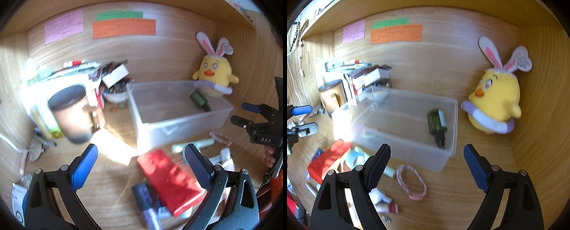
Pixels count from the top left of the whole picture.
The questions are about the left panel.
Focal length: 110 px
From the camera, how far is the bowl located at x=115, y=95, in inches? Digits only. 11.6
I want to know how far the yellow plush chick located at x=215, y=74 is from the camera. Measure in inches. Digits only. 12.2
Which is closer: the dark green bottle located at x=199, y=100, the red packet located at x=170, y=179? red packet
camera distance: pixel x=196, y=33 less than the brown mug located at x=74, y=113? No.
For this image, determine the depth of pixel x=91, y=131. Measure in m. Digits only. 0.224
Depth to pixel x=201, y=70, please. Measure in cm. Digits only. 37.2
